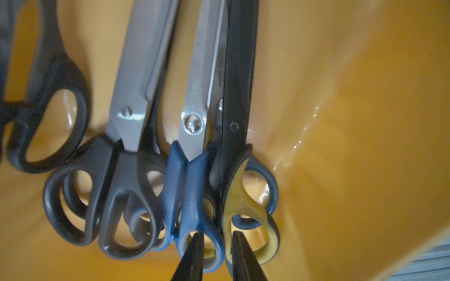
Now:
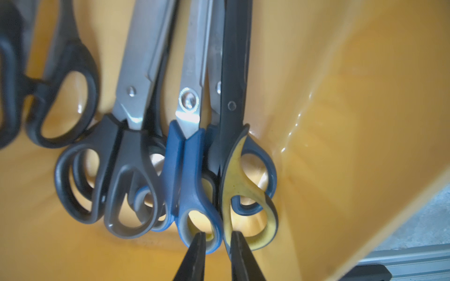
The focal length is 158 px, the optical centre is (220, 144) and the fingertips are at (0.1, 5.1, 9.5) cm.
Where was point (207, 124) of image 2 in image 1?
[208, 141]
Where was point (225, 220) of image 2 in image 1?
[226, 238]
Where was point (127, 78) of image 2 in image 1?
[122, 97]
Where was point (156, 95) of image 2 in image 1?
[154, 112]
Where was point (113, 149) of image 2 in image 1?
[108, 172]
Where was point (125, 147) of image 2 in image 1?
[120, 170]
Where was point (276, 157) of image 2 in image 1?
[278, 172]
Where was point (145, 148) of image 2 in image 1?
[142, 169]
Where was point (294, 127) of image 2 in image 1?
[298, 144]
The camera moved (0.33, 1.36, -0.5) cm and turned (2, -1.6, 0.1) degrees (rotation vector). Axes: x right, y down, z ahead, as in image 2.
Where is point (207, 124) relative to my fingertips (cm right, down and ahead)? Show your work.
In image 1: (208, 141)
Lens distortion: small, but non-square pixels can throw off triangulation
Depth ≈ 9.2 cm
Right of the camera = (x - centre x) * depth / focal length = (207 - 220) * 9.2 / 158 = -0.8 cm
Down from the camera = (y - centre y) * depth / focal length = (124 - 144) * 9.2 / 158 = -1.2 cm
Offset = (right, down, depth) - fingertips = (-0.8, -1.2, 9.2) - (0.1, 5.1, 9.5) = (-0.9, -6.3, -0.3) cm
If I closed now, would that point be between the fingertips? no
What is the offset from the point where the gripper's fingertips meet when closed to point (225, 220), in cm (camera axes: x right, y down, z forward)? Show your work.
In image 1: (226, 238)
Lens distortion: small
Corrected for the turn = (226, 238) rotated by (-2, 1.6, -0.1) degrees = (231, 246)
Disparity in y = 246 - 220 = 26 px
Pixels from centre = 246 - 144 = 102 px
Depth = (focal length * move down - pixels from centre * move ahead) / disparity = (158 * 1.36 - 102 * (-0.5)) / 26 = (214.88 - (-51)) / 26 = 265.88 / 26 = 10.2 cm
Right of the camera ≈ 0.3 cm
Down from the camera ≈ 4.6 cm
Offset = (right, down, depth) - fingertips = (0.3, 4.6, 10.2) - (0.1, 5.1, 9.5) = (0.2, -0.5, 0.7) cm
If I closed now, would that point be between the fingertips? maybe
